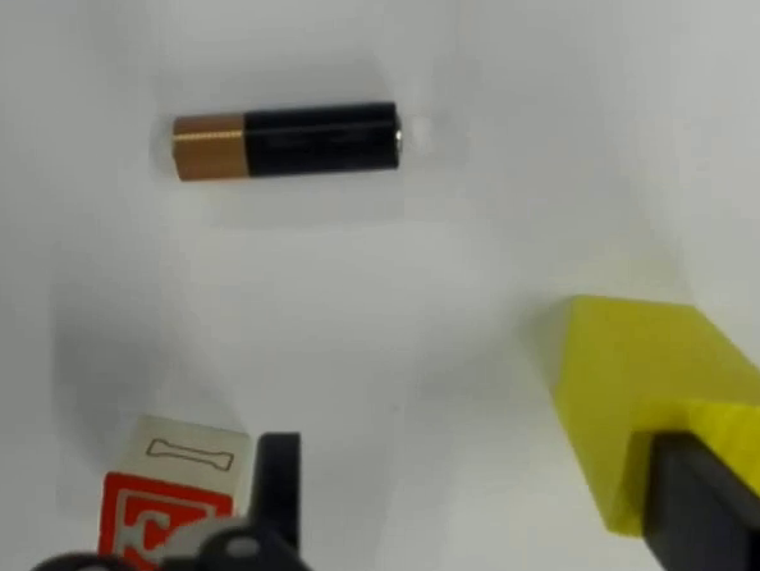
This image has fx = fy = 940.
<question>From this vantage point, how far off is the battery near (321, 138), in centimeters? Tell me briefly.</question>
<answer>The distance from the camera to the battery near (321, 138) is 18.8cm.</answer>
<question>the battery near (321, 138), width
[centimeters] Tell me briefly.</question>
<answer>The width of the battery near (321, 138) is 1.3cm.</answer>
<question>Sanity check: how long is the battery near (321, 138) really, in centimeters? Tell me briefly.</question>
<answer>Taking its longest dimension, the battery near (321, 138) measures about 4.6cm.</answer>
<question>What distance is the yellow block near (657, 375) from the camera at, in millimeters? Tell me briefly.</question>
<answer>Relative to the camera, the yellow block near (657, 375) sits at a depth of 168mm.</answer>
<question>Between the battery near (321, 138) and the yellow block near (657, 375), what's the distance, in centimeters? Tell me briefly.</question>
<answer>The battery near (321, 138) and the yellow block near (657, 375) are 7.9cm apart.</answer>
